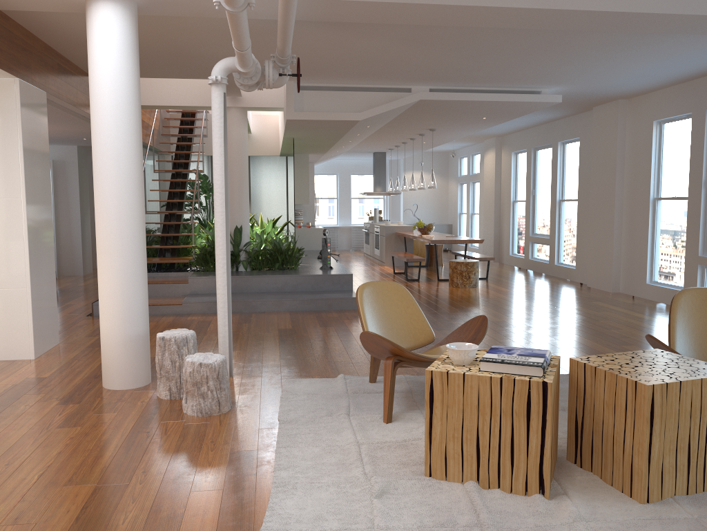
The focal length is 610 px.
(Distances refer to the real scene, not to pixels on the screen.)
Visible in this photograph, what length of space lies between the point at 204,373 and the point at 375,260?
10342 millimetres

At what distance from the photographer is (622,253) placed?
343 inches

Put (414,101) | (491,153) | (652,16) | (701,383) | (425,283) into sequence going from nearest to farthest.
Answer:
(701,383), (652,16), (414,101), (425,283), (491,153)

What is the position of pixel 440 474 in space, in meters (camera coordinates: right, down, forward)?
(0.39, 0.95, 2.79)

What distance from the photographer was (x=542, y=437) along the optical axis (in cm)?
268

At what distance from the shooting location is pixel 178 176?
10215 mm

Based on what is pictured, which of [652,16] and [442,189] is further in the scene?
[442,189]

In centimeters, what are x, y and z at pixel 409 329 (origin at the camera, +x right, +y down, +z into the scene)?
(38, 43, 416)

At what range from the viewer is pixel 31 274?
5043 mm

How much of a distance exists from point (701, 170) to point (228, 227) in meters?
5.65

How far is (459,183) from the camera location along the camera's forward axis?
53.3 ft

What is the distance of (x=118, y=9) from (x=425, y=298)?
542 centimetres

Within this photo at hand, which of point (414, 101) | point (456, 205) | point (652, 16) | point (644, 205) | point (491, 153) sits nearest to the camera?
point (652, 16)

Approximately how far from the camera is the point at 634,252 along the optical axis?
841cm

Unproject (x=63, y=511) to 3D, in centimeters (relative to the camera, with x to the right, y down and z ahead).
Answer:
(-120, 102, 254)

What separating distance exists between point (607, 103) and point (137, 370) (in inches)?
296

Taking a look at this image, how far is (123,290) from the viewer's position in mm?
4167

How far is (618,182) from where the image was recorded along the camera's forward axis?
8629mm

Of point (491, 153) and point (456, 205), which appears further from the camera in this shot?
point (456, 205)

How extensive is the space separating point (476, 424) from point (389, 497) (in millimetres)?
492

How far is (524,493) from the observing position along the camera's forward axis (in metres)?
2.65

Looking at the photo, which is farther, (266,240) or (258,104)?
(266,240)

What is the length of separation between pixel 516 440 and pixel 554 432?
0.94 feet
